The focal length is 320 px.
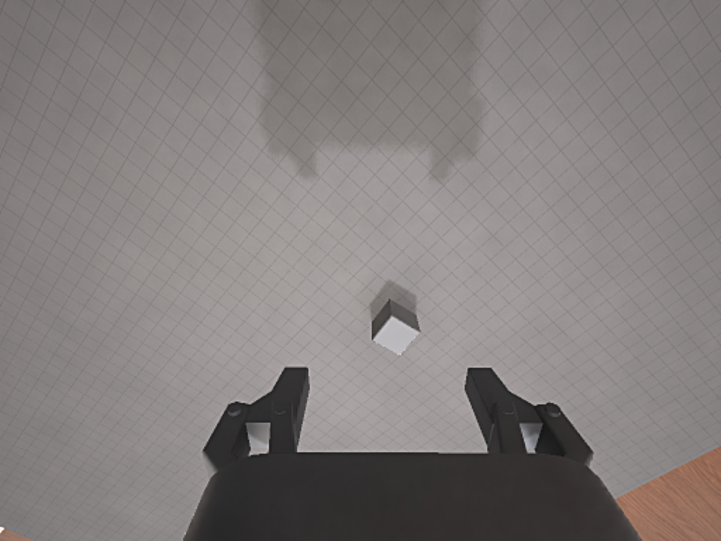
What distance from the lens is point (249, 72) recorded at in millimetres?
174

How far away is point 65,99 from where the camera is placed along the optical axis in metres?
0.182

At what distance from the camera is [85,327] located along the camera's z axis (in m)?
0.242

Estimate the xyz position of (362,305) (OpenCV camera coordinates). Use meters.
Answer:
(0.002, 0.025, 0.228)

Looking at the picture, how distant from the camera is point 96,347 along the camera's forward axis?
24.9 centimetres

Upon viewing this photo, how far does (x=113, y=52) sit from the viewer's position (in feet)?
0.565

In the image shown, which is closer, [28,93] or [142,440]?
[28,93]

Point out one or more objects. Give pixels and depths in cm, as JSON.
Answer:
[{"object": "block", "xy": [395, 327], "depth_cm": 20.7}]

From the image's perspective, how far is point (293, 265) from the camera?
0.714ft

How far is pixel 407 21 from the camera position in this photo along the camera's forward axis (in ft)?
0.536

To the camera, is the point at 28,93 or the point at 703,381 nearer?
the point at 28,93

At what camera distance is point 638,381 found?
248 millimetres

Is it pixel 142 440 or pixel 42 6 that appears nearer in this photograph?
pixel 42 6

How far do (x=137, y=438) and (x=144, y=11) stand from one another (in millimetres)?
324

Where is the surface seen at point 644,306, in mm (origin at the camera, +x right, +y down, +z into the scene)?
(198, 25, 223)

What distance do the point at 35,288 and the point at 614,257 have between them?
15.84 inches

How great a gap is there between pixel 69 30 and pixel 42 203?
0.105 metres
